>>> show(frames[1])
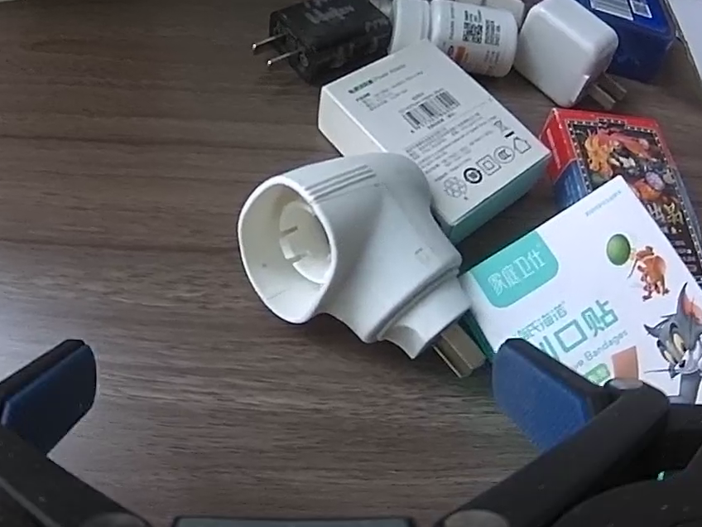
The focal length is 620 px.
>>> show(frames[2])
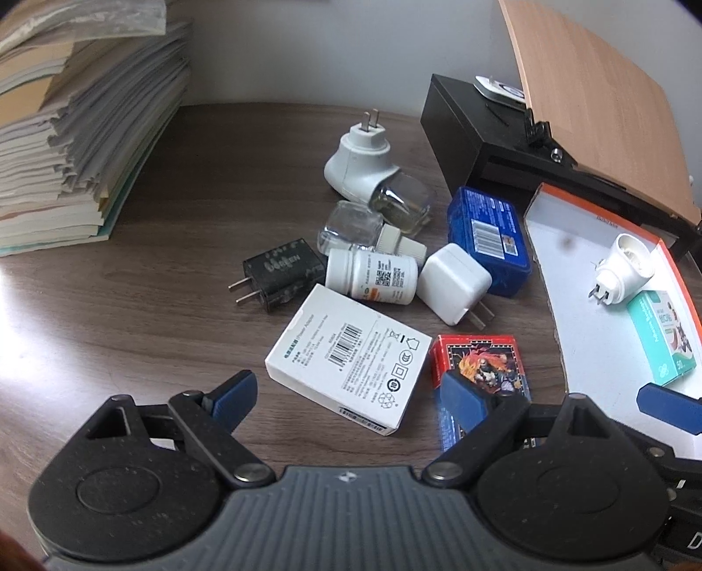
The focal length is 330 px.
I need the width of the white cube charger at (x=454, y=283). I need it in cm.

about 4 cm

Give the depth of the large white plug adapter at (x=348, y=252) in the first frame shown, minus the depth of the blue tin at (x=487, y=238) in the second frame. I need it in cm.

-6 cm

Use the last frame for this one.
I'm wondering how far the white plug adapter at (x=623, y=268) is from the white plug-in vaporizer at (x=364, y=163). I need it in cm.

about 26 cm

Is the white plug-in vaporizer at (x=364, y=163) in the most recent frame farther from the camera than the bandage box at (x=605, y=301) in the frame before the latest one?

yes

